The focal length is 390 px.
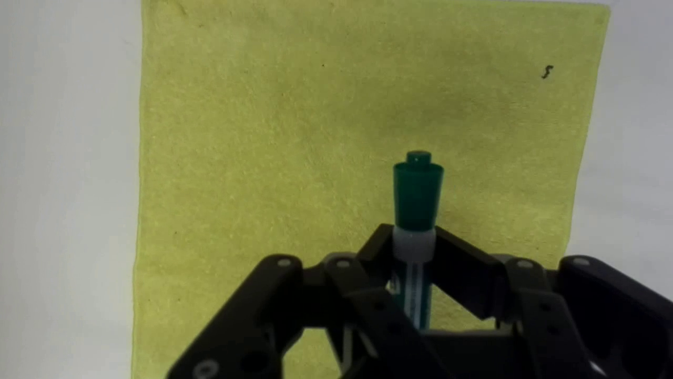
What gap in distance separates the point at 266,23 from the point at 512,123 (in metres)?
0.186

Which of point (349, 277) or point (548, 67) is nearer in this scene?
point (349, 277)

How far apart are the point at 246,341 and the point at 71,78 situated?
0.975 feet

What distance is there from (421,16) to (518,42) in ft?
0.223

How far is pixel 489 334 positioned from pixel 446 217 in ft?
0.623

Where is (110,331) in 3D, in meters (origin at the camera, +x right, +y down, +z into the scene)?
(-0.184, 0.113, 0.311)

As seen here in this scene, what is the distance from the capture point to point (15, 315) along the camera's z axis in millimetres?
317

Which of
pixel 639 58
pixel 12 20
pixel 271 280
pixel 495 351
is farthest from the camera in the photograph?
pixel 12 20

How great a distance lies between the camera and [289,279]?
0.117 m

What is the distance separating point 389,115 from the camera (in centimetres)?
27.4

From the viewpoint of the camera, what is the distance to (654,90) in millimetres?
259

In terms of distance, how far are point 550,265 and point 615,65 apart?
14.3cm

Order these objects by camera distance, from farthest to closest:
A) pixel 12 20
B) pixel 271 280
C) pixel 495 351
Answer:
pixel 12 20, pixel 271 280, pixel 495 351

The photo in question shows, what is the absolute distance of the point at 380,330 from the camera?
3.36 inches

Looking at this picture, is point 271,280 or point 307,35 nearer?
point 271,280

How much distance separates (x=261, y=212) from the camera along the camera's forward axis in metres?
0.290

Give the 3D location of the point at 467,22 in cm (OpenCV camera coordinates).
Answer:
(8.8, -11.5, 26.3)

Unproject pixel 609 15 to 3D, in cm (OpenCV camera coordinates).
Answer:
(18.0, -11.7, 25.6)

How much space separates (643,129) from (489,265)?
0.719ft

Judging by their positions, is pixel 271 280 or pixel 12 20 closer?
pixel 271 280

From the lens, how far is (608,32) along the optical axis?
257 millimetres

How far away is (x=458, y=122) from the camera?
271mm

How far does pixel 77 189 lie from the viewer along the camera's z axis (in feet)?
0.983
